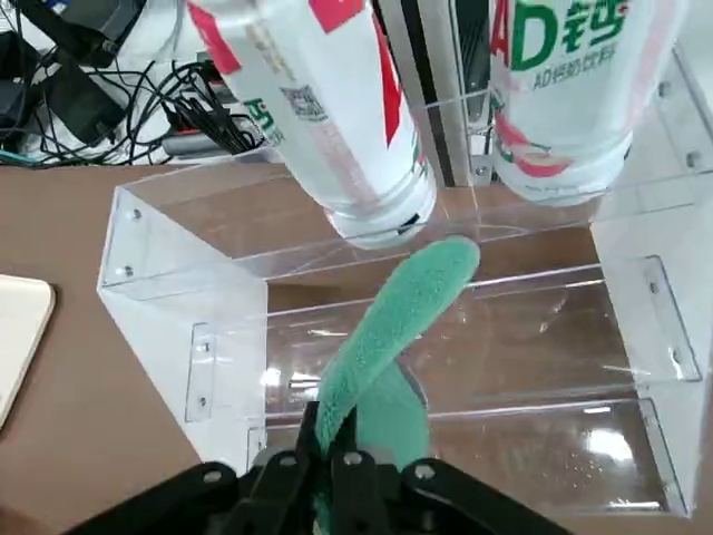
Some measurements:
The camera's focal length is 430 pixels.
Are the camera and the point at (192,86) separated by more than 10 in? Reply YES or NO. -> YES
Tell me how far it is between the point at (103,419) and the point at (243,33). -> Roughly 51.9 cm.
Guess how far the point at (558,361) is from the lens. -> About 37.5 cm from the camera.
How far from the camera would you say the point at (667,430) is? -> Somewhere near 31.8 cm.
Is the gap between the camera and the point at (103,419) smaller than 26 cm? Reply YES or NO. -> NO
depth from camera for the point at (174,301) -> Maybe 33.2 cm.
